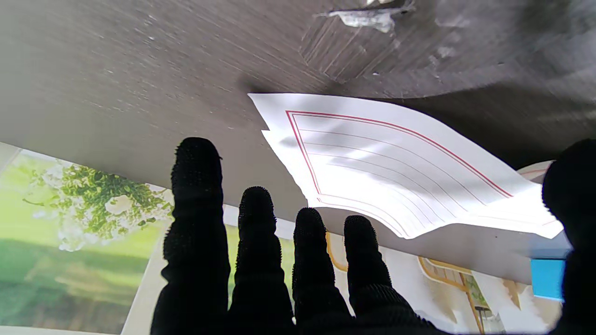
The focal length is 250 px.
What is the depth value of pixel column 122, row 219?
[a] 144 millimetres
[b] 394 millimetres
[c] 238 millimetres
b
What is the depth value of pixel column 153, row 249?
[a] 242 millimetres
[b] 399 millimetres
b
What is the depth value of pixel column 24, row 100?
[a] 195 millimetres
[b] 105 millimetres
a
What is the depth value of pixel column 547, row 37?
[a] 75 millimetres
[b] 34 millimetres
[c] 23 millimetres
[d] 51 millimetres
a
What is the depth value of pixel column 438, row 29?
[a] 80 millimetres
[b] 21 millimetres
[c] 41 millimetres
a
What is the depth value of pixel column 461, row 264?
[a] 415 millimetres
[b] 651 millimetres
b
